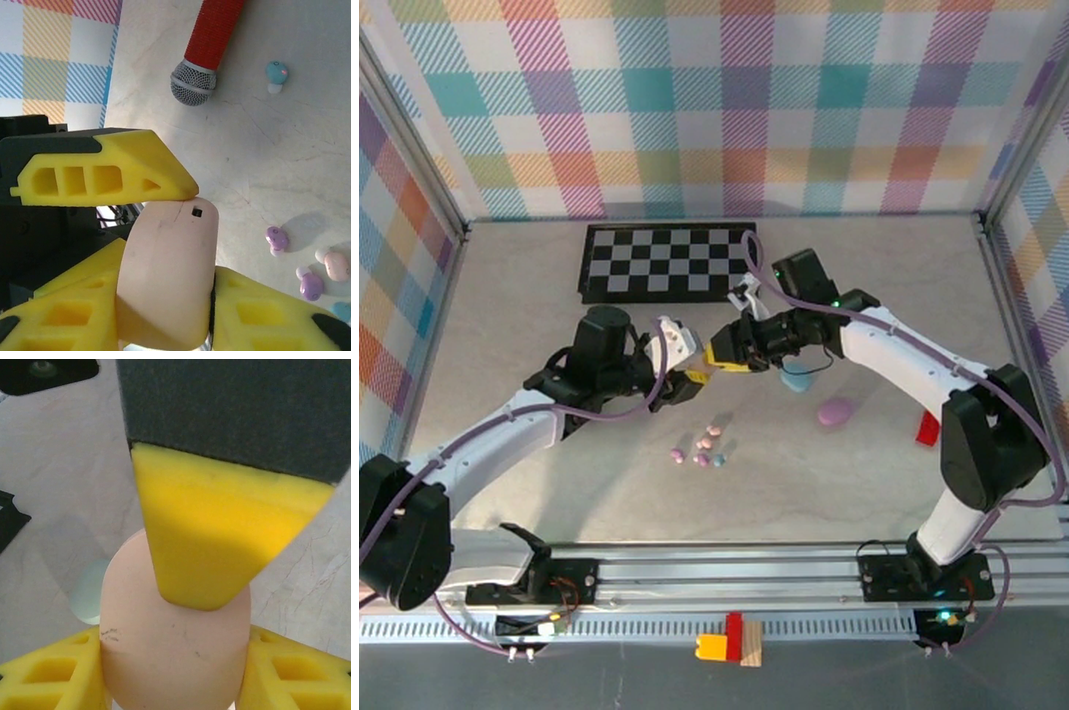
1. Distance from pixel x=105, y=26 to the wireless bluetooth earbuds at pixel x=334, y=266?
23.2 in
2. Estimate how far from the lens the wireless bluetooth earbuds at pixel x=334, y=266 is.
8.8 in
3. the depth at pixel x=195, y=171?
14.7 in
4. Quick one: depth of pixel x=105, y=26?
23.1 in
